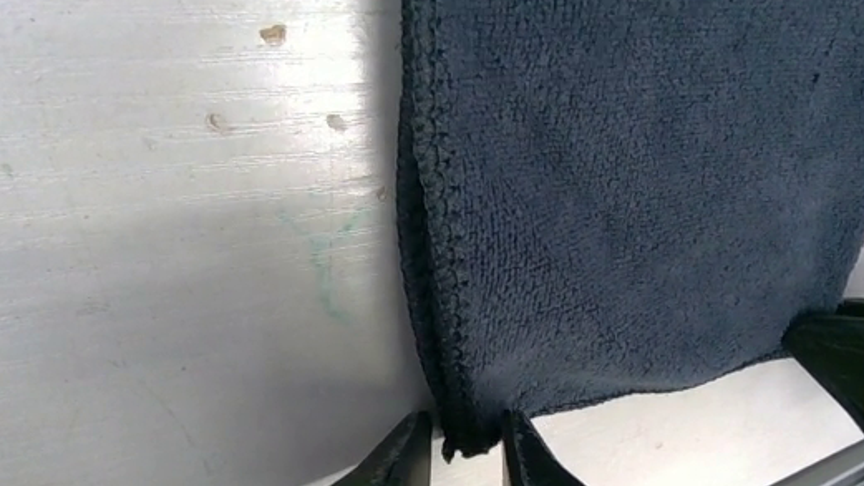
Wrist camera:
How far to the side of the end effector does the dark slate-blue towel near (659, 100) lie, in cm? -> 4.0 centimetres to the right
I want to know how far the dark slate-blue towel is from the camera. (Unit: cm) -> 13.0 centimetres
